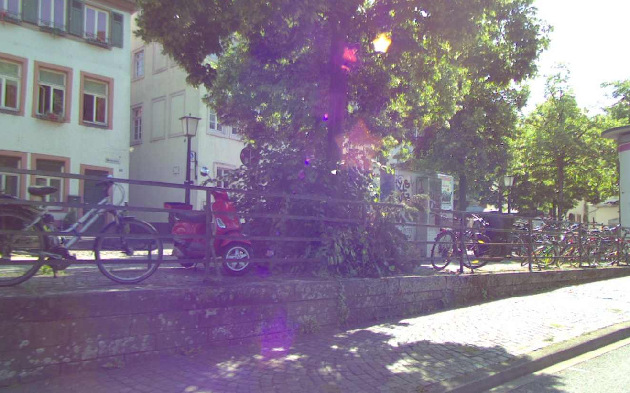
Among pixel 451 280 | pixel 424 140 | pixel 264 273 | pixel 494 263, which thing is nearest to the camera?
pixel 264 273

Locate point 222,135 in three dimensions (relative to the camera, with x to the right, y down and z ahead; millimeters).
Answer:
(-4556, -2893, 23265)

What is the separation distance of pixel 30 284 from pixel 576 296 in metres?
8.63

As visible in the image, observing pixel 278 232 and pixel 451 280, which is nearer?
pixel 278 232

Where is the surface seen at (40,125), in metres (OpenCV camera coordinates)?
(-9.83, -2.45, 16.44)

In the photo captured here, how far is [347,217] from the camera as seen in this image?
271 inches

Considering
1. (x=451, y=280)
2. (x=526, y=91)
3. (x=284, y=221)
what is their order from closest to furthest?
(x=284, y=221) < (x=451, y=280) < (x=526, y=91)

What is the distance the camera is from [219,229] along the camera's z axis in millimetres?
6099

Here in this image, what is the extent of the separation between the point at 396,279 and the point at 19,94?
15.5m

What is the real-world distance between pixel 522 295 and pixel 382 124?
7.21 metres

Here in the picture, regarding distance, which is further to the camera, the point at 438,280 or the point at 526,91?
the point at 526,91

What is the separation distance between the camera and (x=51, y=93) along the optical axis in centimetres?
1694

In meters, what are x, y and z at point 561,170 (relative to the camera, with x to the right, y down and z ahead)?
(12.41, -1.26, 24.95)

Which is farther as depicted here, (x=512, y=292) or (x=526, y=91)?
(x=526, y=91)

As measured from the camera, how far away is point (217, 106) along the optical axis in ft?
44.4

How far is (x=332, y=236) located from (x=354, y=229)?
1.44ft

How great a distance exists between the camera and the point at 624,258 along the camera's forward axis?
49.7 feet

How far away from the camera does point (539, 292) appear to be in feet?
30.5

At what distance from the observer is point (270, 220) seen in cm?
704

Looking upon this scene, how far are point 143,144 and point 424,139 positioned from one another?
571 inches

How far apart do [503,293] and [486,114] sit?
35.9 ft

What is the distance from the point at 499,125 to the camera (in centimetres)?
1878

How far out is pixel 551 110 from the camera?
24.0m
